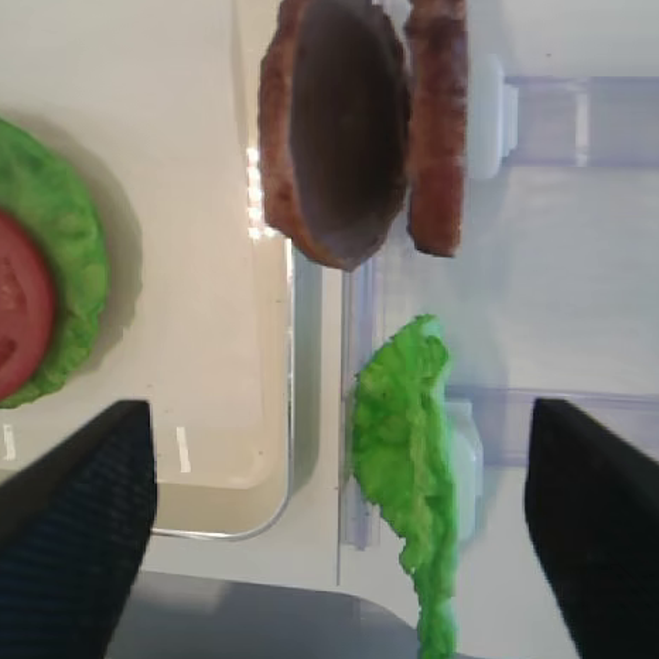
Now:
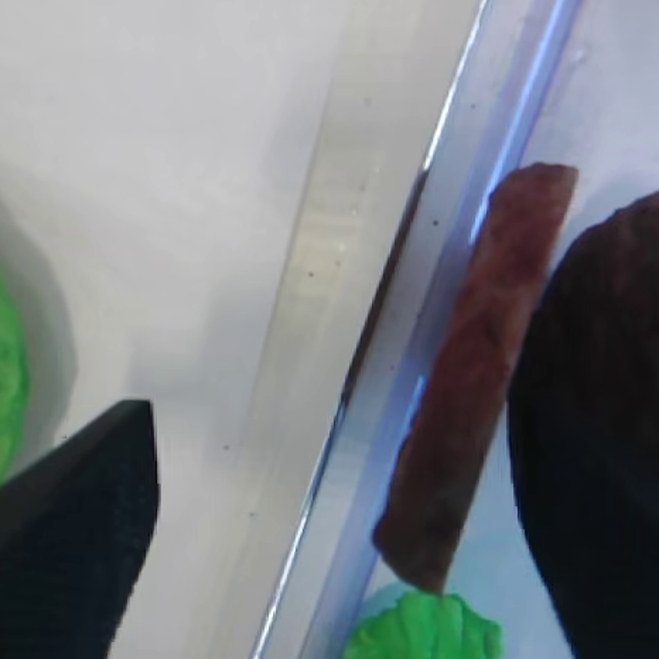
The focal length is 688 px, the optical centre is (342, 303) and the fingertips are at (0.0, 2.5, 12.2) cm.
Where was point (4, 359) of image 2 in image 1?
[83, 215]
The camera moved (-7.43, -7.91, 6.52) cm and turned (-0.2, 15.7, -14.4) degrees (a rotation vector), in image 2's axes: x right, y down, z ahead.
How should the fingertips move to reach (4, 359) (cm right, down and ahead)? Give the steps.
Match in image 1: (83, 215)
Lens distortion: small
Corrected for the turn = (83, 215) rotated by (0.2, -15.7, 14.4) degrees = (-124, 101)
Parallax in y = 101 - 359 = -258 px
Pixels from centre = 101 - 303 = -202 px
Depth = (focal length × move down - pixels from centre × move ahead) / parallax = (688 × (-7.91) - (-202) × 6.52) / (-258) = (-5442.08 - (-1317.04)) / (-258) = -4125.04 / (-258) = 16.0 cm
Right of the camera = (x - centre x) × depth / focal length = (4 - 342) × 16.0 / 688 = -7.9 cm
Down from the camera = (y - centre y) × depth / focal length = (359 - 303) × 16.0 / 688 = 1.3 cm
Offset = (right, down, depth) - fingertips = (-7.9, 1.3, 16.0) - (0.0, 2.5, 12.2) = (-7.9, -1.2, 3.8) cm
Between the fingers? no
